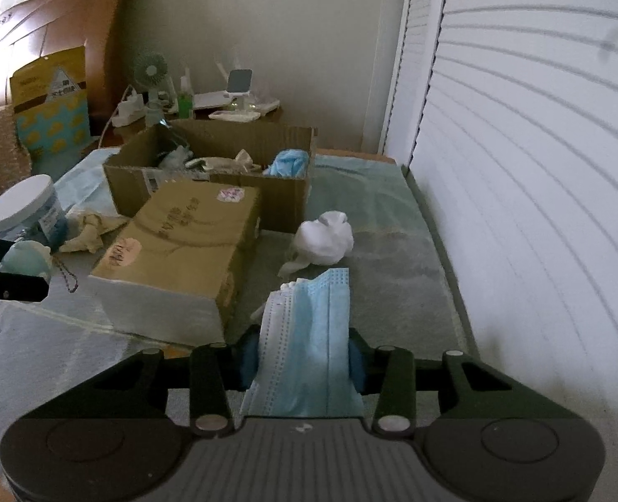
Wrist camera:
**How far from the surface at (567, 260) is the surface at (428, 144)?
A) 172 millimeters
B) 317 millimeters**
B

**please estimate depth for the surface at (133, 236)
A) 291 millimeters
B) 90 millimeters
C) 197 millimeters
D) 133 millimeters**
C

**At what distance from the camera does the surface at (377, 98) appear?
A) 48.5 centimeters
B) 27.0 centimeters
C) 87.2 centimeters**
C

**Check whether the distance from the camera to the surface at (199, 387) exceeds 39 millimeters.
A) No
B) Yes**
B

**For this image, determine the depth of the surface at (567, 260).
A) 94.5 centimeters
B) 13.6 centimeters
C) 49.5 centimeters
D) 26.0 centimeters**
B

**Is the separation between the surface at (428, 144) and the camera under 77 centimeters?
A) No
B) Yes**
B

